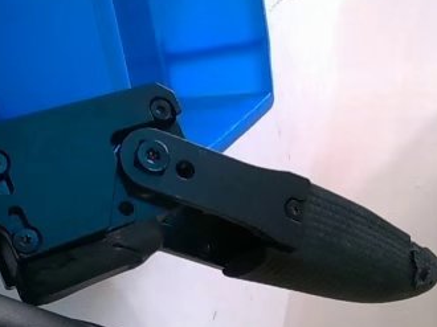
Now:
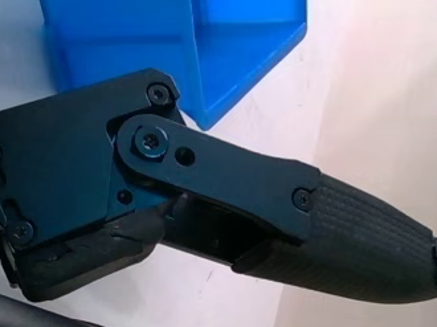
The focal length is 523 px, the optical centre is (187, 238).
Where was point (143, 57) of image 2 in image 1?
hidden
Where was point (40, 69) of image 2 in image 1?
out of view
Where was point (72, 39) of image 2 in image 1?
[8, 111]
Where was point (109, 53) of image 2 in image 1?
hidden
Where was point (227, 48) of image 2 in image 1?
[188, 119]
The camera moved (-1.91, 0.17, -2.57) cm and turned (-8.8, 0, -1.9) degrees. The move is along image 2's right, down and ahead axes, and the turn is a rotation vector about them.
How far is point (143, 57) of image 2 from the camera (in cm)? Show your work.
Match in image 1: hidden, so can't triangulate
Depth by eye ≈ 20.9 cm
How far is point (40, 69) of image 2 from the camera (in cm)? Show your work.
Match in image 1: out of view, so can't triangulate
Depth by eye ≈ 21.9 cm
